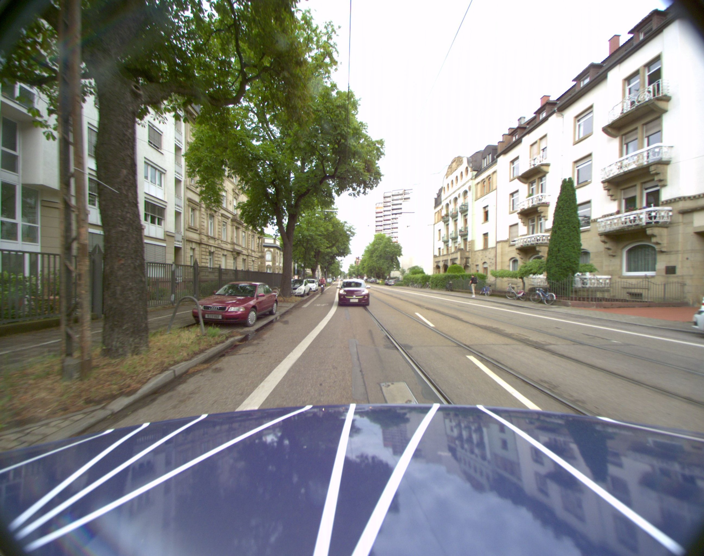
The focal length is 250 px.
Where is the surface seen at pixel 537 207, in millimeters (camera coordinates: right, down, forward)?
(16326, -6455, 21940)

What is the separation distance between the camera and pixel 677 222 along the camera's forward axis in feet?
43.4

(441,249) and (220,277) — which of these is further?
(441,249)

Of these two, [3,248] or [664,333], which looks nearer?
[664,333]

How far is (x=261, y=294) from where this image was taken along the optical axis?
34.2ft

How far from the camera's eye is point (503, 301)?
16638mm

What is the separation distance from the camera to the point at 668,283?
13.5 m

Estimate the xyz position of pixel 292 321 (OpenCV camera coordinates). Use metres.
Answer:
(-2.40, 1.63, 9.80)

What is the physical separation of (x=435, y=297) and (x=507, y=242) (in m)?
13.6

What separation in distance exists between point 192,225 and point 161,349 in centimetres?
2231

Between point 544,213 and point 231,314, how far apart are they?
25579 millimetres

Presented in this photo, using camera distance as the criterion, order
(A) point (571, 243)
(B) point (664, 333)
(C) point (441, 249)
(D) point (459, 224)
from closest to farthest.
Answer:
(B) point (664, 333), (A) point (571, 243), (D) point (459, 224), (C) point (441, 249)

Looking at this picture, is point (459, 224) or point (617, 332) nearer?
point (617, 332)

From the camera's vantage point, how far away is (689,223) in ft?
42.1

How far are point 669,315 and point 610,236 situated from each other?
25.9 feet

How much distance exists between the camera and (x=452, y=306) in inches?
565

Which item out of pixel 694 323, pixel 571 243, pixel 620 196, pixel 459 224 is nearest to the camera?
pixel 694 323

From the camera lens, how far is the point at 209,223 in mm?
25336

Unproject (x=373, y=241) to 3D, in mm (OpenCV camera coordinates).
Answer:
(6208, -12265, 76722)

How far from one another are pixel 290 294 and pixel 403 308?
7.45 m

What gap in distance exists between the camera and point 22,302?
6.52 metres

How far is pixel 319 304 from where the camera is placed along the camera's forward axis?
1558cm

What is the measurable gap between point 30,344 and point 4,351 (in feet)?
2.22
